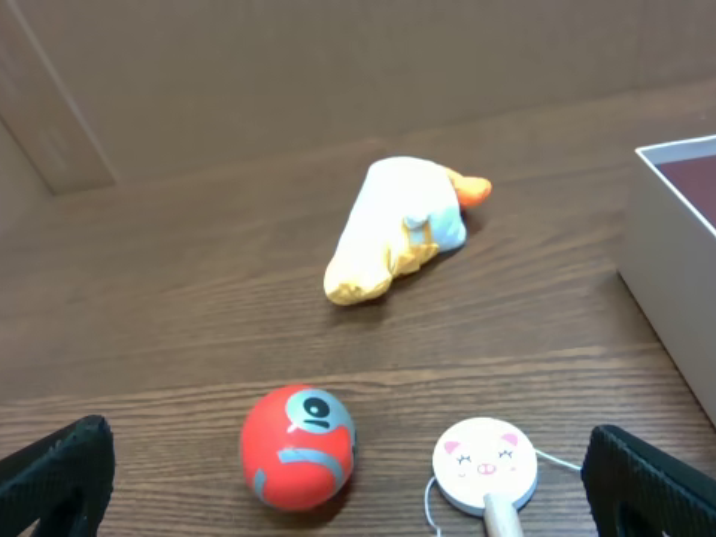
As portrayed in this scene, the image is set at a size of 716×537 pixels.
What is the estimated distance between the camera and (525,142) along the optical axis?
508mm

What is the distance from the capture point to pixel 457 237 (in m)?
0.379

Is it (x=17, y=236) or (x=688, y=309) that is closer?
(x=688, y=309)

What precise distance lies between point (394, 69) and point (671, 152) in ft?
1.143

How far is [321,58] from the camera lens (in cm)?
54.7

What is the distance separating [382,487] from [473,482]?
0.157 ft

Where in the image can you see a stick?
(503, 518)

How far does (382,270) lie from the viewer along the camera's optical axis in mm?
337

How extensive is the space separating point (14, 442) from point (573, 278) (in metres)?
0.404

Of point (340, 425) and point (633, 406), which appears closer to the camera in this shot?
point (340, 425)

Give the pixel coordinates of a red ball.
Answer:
(299, 446)

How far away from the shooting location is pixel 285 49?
0.542 meters

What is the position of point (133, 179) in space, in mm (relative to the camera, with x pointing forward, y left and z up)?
(662, 309, 122)

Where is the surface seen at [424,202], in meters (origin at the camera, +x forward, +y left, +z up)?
(0.349, -0.047, 0.048)

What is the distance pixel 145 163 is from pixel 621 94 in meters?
0.593

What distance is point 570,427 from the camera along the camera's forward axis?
25.2 cm

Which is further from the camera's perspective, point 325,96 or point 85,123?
point 85,123

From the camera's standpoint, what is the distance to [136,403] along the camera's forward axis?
0.332 m

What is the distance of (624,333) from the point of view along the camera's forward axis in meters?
0.292
